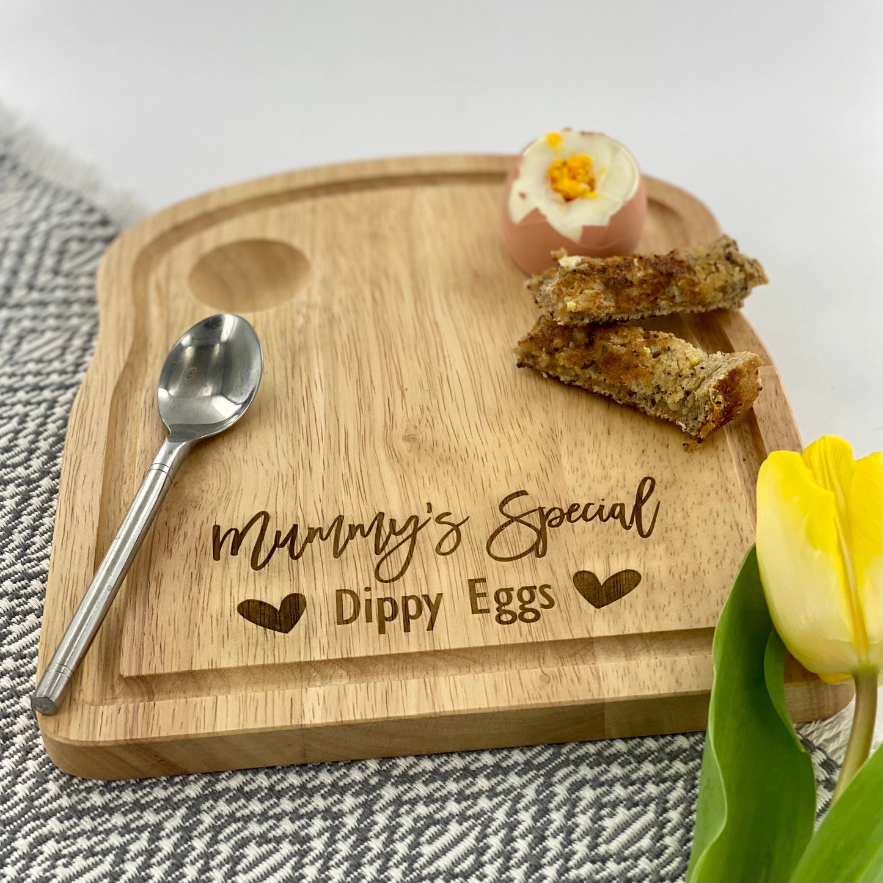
8.6 centimetres of clearance, enough for the boiled egg in shell? True or false?

true

The bread crust at (647, 283) — how long is it? A rough figure will do.

7 centimetres

Find the true width of the bread crust at (647, 283). A rough figure will do.

2 centimetres

In three-dimensional space, how far apart are the boiled egg in shell at (573, 200) and the bread crust at (647, 283)? A rough figure will do.

5 centimetres

